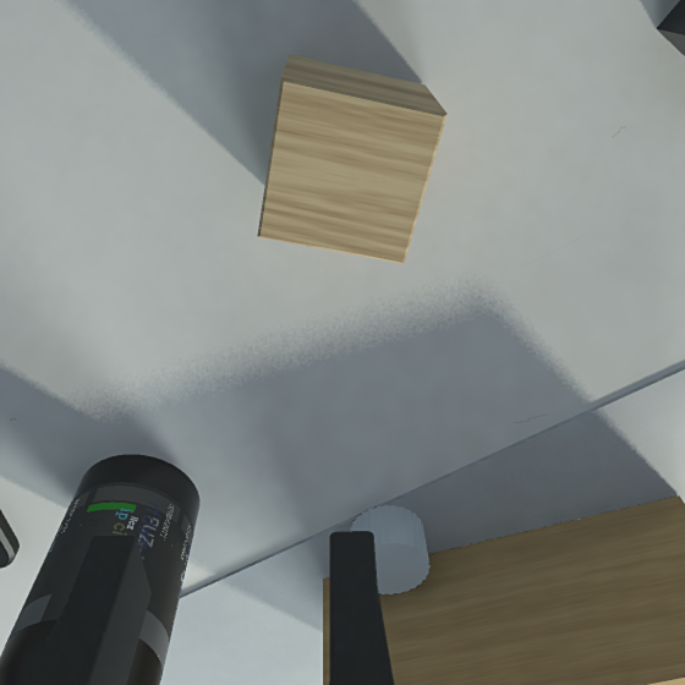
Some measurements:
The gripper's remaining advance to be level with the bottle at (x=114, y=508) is 85 mm.
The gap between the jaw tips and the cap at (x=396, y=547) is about 150 mm.
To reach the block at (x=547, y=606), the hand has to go right.
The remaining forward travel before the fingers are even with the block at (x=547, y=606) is 76 mm.
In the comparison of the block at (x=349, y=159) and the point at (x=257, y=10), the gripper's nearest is the block at (x=349, y=159).
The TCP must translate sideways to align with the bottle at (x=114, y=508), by 61 mm left.
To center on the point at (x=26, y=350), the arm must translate left.
